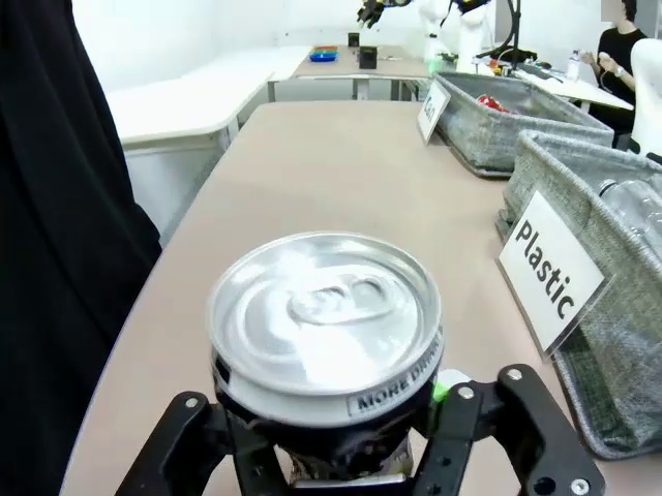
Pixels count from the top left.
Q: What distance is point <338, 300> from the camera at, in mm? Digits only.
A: 104
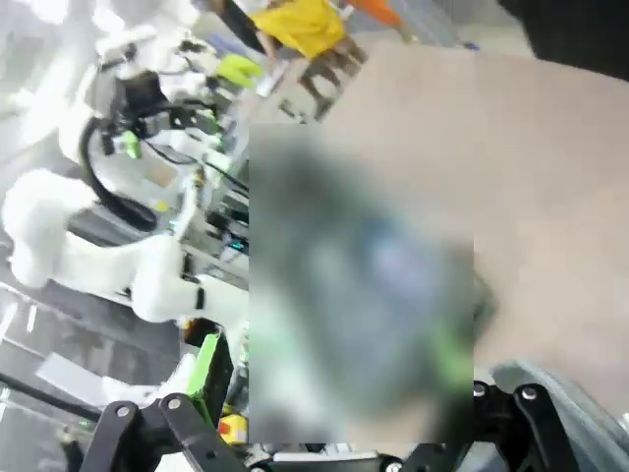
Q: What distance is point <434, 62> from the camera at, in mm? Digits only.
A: 650
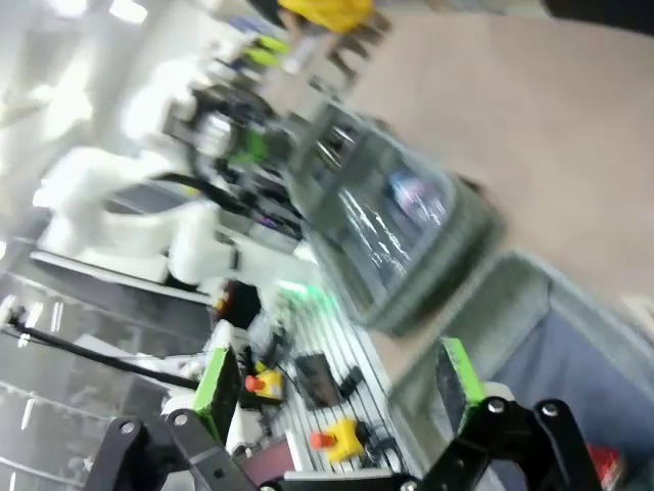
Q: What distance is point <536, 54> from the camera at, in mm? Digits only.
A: 458
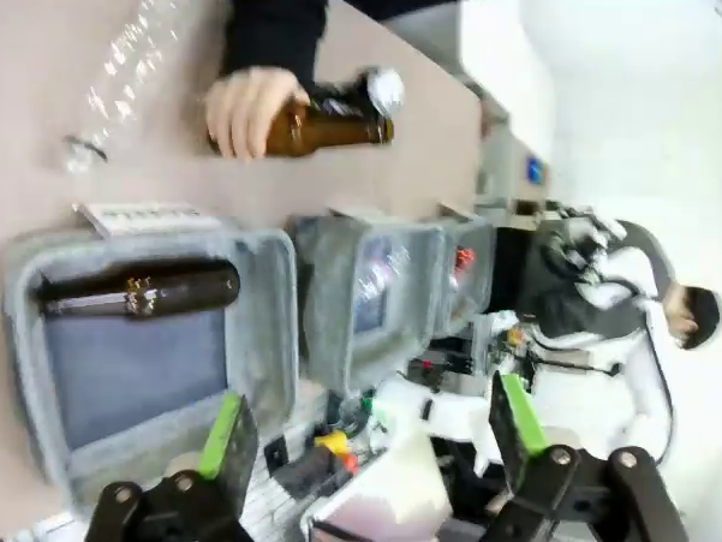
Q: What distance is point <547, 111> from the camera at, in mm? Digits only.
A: 2590
